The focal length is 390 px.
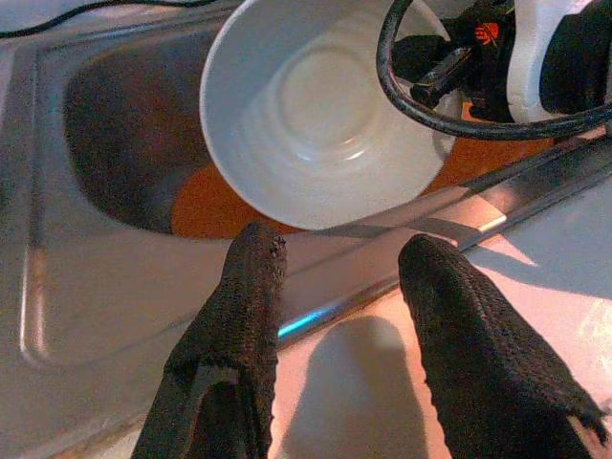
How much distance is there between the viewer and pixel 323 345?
11.6 cm

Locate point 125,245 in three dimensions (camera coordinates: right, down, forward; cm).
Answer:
(-6.8, 0.4, 14.3)

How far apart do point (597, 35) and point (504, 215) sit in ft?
0.22

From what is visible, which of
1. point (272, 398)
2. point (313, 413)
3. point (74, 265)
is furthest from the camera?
point (74, 265)

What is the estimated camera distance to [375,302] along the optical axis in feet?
0.41

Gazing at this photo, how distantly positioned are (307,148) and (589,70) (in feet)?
0.43

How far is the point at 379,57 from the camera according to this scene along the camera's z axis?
0.15m

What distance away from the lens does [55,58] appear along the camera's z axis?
0.29m

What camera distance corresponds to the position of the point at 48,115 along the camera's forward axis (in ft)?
0.76

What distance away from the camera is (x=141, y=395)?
0.10 m

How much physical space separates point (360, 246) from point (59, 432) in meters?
0.10

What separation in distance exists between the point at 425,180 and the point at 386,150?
0.03 meters

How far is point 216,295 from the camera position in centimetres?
7.2

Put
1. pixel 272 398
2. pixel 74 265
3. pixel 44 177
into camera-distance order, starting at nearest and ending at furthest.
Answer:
1. pixel 272 398
2. pixel 74 265
3. pixel 44 177

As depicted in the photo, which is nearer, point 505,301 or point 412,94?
point 505,301

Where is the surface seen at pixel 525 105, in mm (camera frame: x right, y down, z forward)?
(84, -51, 150)

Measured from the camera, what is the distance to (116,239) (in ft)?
0.48

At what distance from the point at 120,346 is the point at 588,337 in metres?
0.14

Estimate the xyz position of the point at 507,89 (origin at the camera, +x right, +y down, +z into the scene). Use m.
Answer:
(0.079, -0.059, 0.155)

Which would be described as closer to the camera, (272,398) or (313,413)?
(272,398)

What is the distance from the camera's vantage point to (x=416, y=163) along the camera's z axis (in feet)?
0.67

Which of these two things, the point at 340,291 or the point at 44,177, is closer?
the point at 340,291

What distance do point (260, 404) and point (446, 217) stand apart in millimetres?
104
